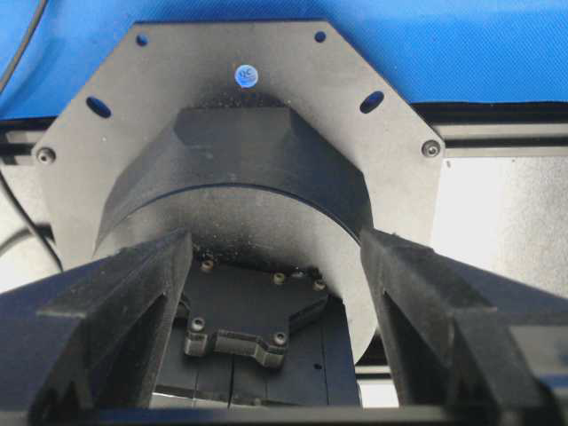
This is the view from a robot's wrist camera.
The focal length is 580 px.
- Work out how far the surface at (314, 375) is from the camera's viewpoint. Measure in cm.
- about 18.8 centimetres
- Does the surface at (489, 291) fall at a range of less than 6 centimetres from the camera?
- no
- Could you estimate how far the surface at (544, 226) is from the camera, in cm?
- about 31.7 centimetres
